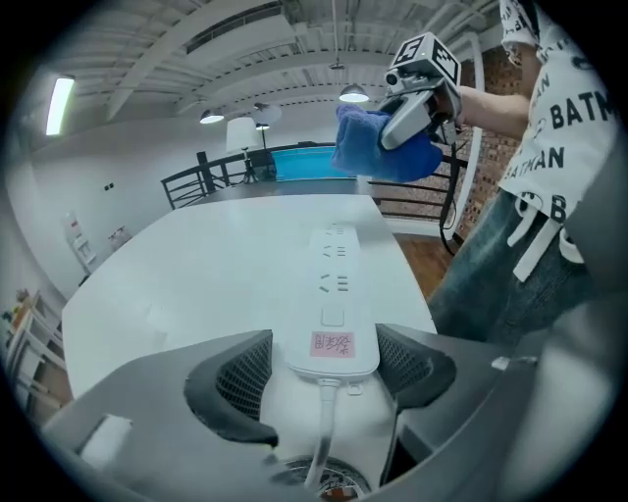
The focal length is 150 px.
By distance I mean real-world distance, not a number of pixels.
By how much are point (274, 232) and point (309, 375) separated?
0.215 meters

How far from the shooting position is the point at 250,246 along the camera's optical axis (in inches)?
8.52

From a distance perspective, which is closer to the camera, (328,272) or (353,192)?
(328,272)

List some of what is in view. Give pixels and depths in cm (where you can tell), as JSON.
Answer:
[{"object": "pink label", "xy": [333, 344], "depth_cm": 9.0}, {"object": "cable", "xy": [324, 422]}, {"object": "white power strip", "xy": [334, 284], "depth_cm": 12.7}]

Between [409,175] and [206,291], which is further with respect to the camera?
[409,175]

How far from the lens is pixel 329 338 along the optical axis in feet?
0.308

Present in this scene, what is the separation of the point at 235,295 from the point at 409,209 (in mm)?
2093

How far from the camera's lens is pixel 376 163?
0.152m

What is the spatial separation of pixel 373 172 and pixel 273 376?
8.88 inches

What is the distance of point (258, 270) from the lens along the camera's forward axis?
173 millimetres

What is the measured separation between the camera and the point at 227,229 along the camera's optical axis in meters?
0.274

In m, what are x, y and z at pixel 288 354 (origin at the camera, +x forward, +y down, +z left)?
(0.085, 0.067, 0.019)

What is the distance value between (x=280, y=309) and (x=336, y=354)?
0.067 metres

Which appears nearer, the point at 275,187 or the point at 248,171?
the point at 275,187

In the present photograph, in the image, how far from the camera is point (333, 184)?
1.792ft

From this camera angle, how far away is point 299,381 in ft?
0.268

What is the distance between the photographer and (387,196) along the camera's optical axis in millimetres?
1645

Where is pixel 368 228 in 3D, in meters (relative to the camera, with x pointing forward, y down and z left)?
(0.239, -0.040, -0.086)
